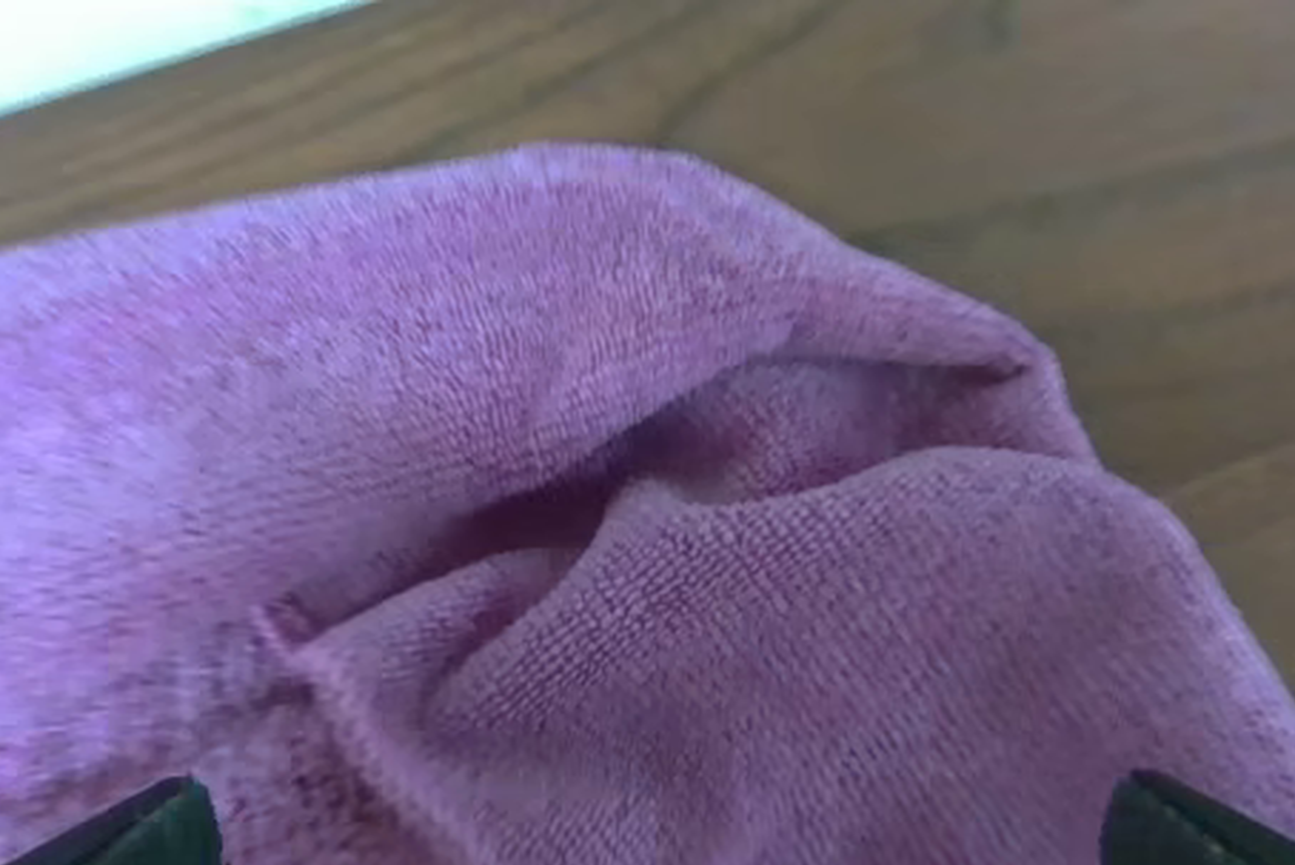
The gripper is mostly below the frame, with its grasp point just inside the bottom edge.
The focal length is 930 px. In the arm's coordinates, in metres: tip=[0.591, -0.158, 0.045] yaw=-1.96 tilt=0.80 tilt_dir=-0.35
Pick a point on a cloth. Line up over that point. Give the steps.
Cloth: at (474, 501)
Spot straight below the gripper: (654, 854)
Gap right in the picture ≈ -0.027 m
Gap up in the picture ≈ 0.050 m
Picture right, in the arm's axes = (cos(yaw), sin(yaw)) = (cos(-1.96), sin(-1.96)) = (-0.379, -0.925)
Picture up, in the arm's axes = (-sin(yaw), cos(yaw)) = (0.925, -0.379)
Move = gap right · picture right + gap up · picture up = -0.027 · (-0.379, -0.925) + 0.050 · (0.925, -0.379) = (0.056, 0.006) m
New position = tip + move = (0.591, -0.158) + (0.056, 0.006) = (0.647, -0.152) m
Length of the move = √(0.056² + 0.006²) = 0.056 m
Lined up before the move (within 0.02 m)? 0.056 ≥ 0.02, so no
